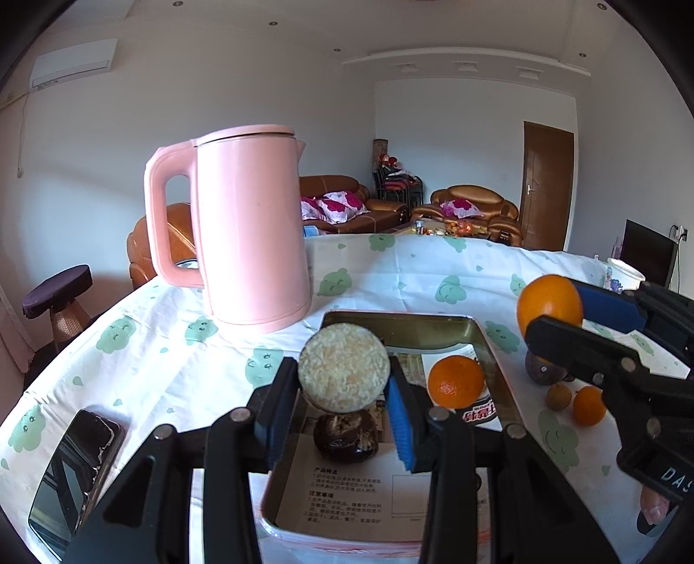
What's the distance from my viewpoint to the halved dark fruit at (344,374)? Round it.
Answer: 10 centimetres
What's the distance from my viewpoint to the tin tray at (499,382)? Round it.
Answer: 17 centimetres
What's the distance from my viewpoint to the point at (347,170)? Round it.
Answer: 374 centimetres
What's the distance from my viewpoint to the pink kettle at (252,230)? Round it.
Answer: 26 centimetres
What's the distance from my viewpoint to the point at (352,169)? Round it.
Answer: 384 centimetres
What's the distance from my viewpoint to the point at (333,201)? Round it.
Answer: 275 centimetres
